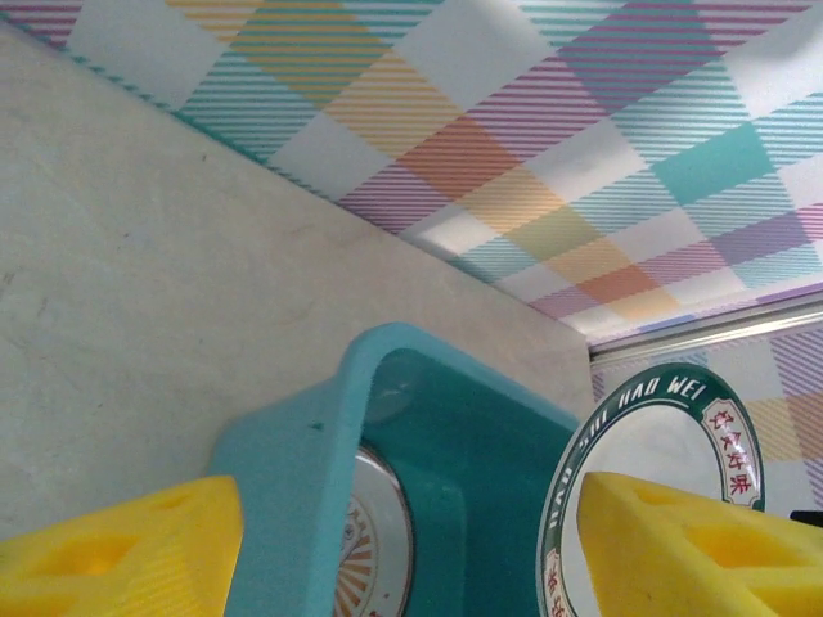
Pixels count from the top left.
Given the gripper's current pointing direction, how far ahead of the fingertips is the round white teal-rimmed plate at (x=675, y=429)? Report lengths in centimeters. Roughly 16.5 centimeters
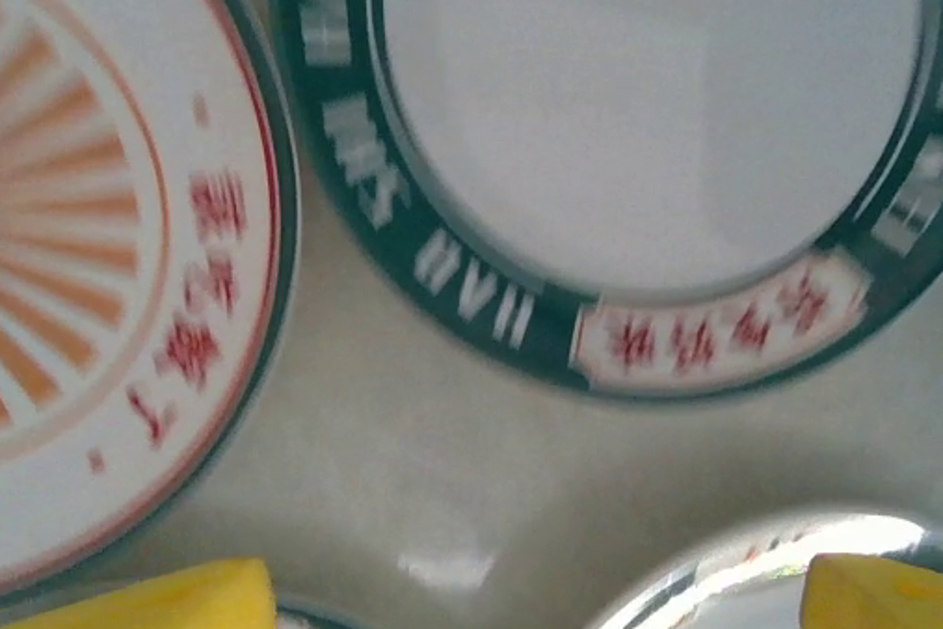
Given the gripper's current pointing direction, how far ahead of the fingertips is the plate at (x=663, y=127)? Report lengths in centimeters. Roughly 11.5 centimeters
